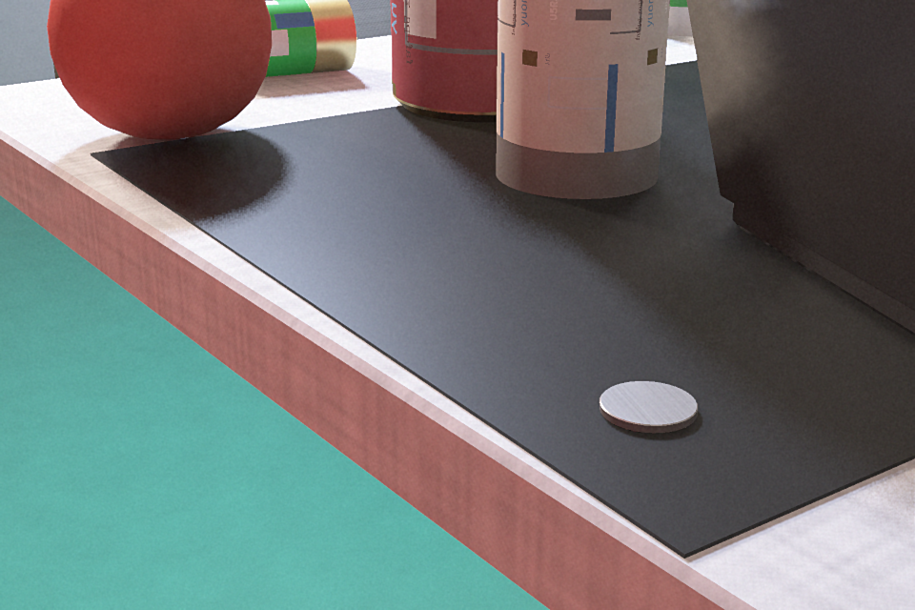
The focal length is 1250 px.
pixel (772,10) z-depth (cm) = 30
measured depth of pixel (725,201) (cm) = 39
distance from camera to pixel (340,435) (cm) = 30
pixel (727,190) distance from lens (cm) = 36
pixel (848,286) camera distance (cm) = 32
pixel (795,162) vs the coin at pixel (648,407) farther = pixel (795,162)
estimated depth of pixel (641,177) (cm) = 40
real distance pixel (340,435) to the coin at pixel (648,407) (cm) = 8
